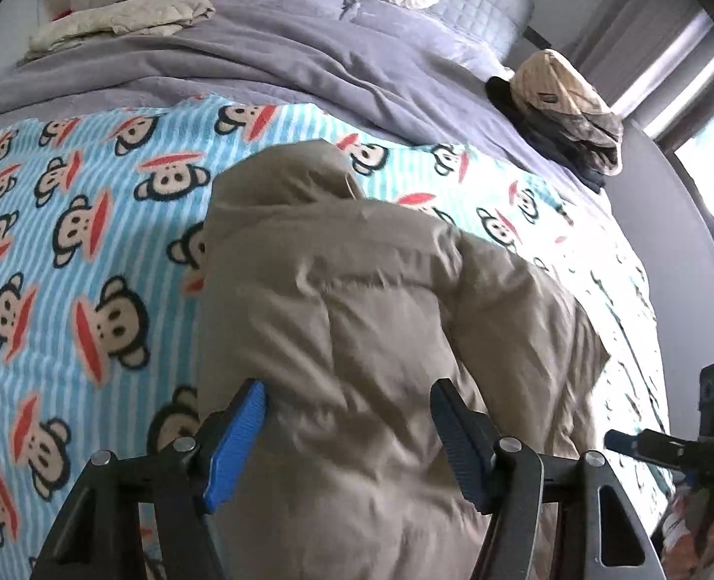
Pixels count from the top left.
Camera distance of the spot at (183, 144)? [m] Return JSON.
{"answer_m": 0.291}
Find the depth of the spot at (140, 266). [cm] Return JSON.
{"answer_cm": 22.2}
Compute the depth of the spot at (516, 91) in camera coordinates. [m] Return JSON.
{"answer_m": 0.598}
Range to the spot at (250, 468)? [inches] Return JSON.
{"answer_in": 4.4}
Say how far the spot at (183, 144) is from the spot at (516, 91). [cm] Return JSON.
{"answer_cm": 77.5}
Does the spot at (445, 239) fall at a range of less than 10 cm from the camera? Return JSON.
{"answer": false}
